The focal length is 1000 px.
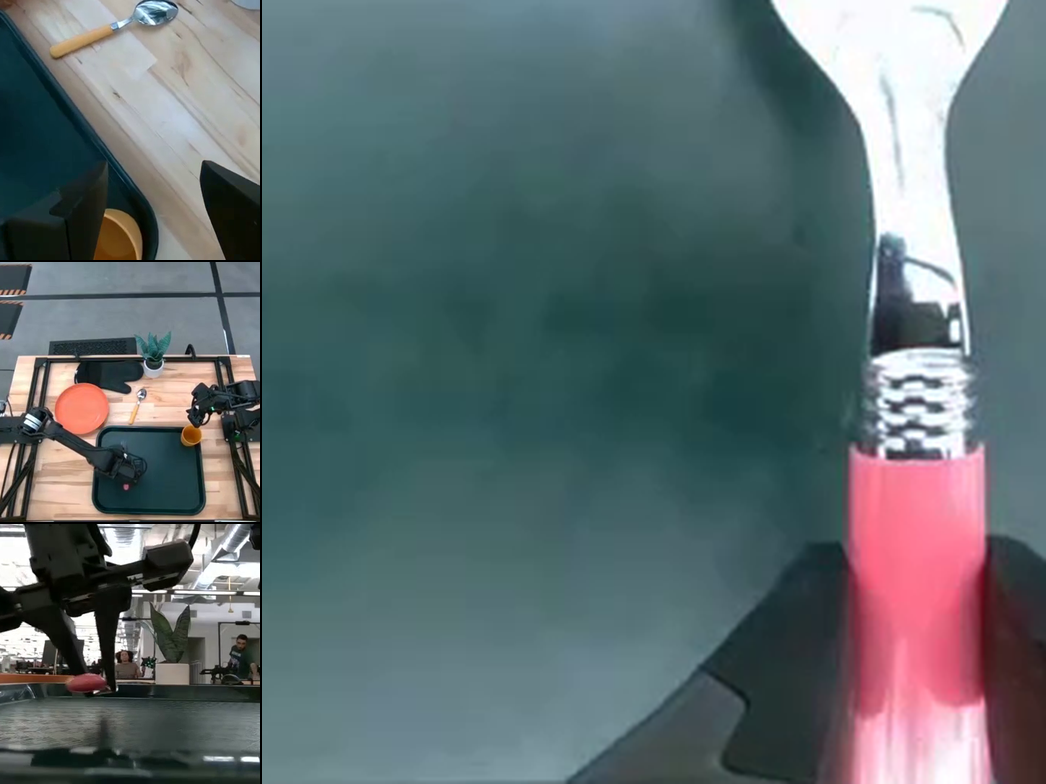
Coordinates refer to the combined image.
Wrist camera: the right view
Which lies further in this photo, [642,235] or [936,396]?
[642,235]

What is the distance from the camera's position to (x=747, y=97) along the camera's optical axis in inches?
4.26

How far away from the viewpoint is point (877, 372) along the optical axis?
3.67 inches

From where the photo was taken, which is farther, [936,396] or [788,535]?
[788,535]

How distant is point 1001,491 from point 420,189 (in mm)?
78

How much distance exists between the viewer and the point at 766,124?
4.29 inches

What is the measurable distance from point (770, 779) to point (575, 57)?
0.249ft

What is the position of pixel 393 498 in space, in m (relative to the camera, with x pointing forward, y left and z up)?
(0.117, 0.028, -0.012)

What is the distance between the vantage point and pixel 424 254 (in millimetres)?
110

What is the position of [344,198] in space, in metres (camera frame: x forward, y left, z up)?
(0.108, 0.031, 0.019)

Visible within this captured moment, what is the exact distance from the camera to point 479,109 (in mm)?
107

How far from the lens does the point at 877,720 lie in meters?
0.091

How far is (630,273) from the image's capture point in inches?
4.40

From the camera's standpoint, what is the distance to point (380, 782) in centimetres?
12.5

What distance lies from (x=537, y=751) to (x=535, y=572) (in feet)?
0.079

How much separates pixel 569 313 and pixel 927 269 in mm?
40

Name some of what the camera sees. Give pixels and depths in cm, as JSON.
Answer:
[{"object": "fork", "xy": [902, 378], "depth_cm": 9.1}]
